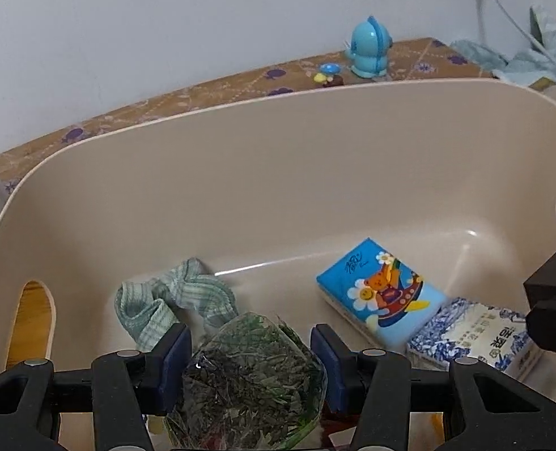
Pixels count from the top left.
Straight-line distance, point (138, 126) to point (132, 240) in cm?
Estimated: 7.1cm.

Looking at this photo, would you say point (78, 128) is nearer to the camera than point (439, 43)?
yes

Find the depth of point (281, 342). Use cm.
Its depth is about 12.8cm.

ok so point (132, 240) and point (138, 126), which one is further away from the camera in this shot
Looks like point (132, 240).

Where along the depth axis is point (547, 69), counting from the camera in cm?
Close to 43.9cm.

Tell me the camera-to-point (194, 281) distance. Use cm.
22.8cm from the camera.

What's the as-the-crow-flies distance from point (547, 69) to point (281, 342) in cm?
My estimate is 52.4cm.

